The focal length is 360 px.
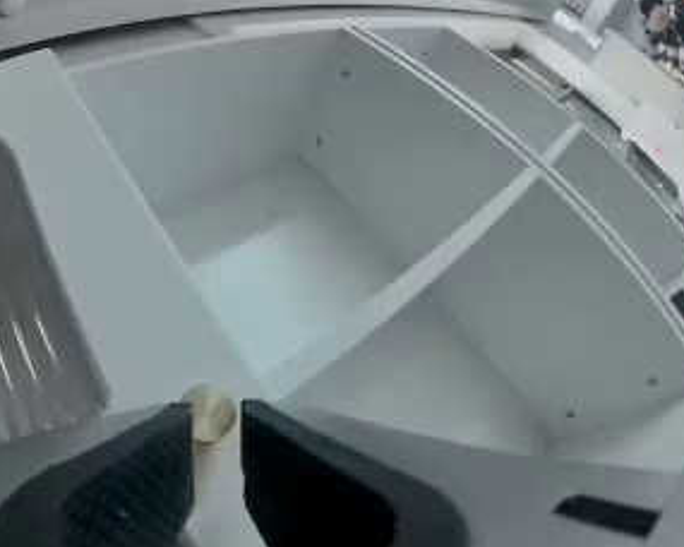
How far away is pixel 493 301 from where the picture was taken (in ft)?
1.693

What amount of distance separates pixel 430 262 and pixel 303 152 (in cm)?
43.1

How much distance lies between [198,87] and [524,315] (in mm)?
498

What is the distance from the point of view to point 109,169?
16.6 cm

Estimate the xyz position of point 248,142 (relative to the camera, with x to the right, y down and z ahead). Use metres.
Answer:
(-0.129, -0.191, 0.492)

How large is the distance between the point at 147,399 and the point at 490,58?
0.733 meters

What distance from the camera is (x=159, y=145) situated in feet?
1.215

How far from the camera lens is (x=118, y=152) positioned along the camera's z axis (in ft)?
1.078

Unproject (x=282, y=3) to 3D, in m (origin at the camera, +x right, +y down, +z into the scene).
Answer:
(-0.170, -1.054, 1.192)

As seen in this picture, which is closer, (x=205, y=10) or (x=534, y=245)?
(x=534, y=245)

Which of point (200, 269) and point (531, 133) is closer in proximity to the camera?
point (200, 269)

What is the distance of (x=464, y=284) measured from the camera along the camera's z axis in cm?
53.6

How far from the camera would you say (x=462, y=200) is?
0.477m

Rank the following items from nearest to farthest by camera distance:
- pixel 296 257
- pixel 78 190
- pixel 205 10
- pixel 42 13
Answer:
1. pixel 78 190
2. pixel 296 257
3. pixel 42 13
4. pixel 205 10

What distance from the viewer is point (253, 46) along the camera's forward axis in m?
0.365

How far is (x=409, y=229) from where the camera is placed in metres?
0.556

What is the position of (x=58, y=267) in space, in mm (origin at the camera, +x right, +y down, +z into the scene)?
(-118, 0, 122)

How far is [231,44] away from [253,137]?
0.163m

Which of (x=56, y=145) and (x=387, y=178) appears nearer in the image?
(x=56, y=145)

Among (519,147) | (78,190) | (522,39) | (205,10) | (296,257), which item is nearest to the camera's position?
(78,190)

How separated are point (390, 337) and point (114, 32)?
1.168 m

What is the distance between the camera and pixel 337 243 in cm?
55.8

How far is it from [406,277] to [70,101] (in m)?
0.251
